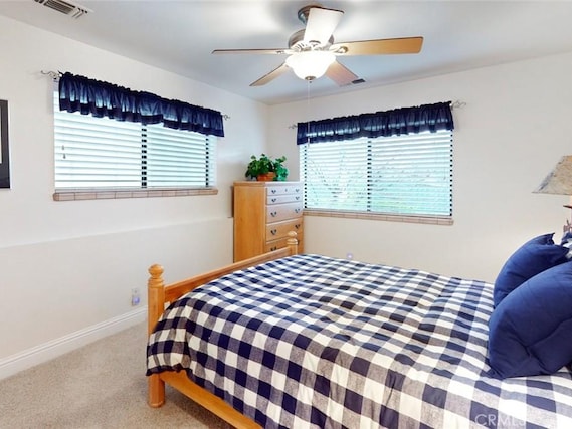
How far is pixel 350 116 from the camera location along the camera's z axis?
4000 millimetres

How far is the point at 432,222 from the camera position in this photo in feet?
11.7

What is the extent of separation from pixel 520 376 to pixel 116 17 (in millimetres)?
3013

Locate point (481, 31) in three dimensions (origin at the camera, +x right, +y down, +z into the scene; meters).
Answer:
(1.46, -1.37, 2.45)

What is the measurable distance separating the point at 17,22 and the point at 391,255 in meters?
3.91

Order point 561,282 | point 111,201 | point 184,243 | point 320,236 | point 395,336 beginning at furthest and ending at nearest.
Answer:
1. point 320,236
2. point 184,243
3. point 111,201
4. point 395,336
5. point 561,282

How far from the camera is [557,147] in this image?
295cm

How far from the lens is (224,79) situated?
141 inches

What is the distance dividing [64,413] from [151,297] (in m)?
0.84

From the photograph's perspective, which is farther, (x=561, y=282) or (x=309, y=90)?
(x=309, y=90)

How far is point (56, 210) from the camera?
259 cm

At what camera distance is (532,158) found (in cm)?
305

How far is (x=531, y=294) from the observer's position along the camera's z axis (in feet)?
4.05

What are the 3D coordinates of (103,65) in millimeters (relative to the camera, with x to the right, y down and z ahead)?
(-1562, -1271, 2826)

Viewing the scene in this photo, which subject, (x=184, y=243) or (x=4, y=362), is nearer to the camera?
(x=4, y=362)

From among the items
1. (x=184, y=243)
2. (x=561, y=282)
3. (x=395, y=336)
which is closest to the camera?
(x=561, y=282)

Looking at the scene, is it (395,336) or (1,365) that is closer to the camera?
(395,336)

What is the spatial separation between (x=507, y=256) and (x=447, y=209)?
71 cm

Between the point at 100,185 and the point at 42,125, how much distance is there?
62 centimetres

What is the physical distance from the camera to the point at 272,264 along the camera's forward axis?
255 cm

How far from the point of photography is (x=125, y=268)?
3.02 metres

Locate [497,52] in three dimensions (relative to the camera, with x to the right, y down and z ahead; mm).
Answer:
(1843, -1412, 2849)

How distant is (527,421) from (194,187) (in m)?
3.42
